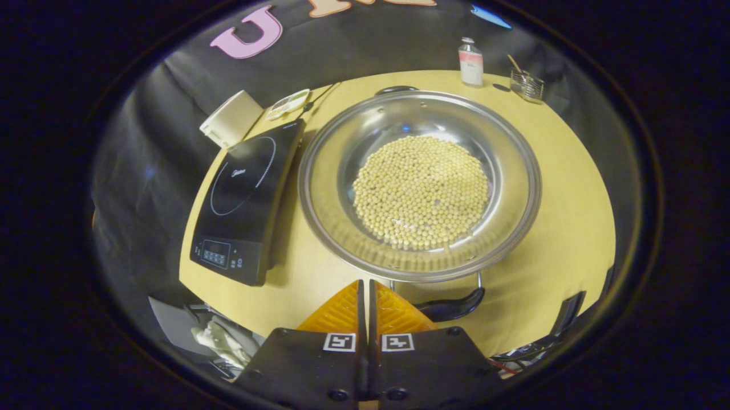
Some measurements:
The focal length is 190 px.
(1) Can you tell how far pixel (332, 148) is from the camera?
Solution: ~25.1 centimetres.
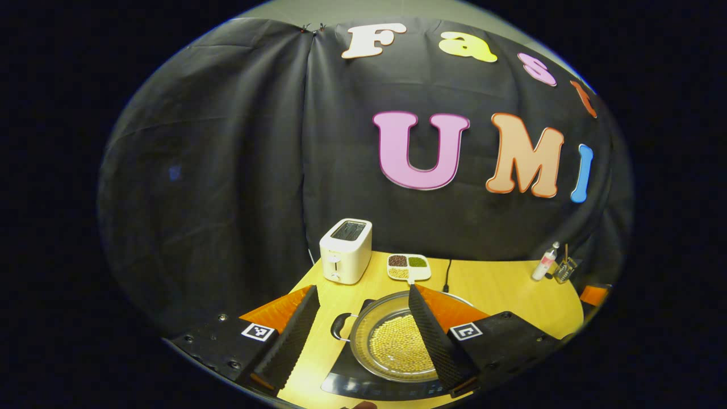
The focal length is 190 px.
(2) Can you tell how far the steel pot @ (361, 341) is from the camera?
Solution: ~24.6 centimetres.
